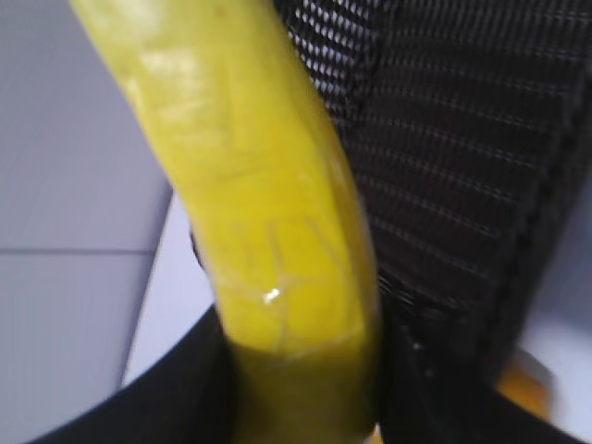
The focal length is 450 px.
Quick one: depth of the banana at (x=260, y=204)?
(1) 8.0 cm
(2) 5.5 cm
(1)
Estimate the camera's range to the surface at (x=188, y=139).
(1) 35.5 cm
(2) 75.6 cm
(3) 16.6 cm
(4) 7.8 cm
(4)
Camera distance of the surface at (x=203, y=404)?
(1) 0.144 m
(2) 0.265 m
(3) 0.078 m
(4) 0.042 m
(3)
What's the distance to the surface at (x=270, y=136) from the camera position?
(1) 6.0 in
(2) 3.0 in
(2)
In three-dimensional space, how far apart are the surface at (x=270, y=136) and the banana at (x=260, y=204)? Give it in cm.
1.2 cm
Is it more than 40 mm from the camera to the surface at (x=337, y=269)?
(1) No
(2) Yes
(2)
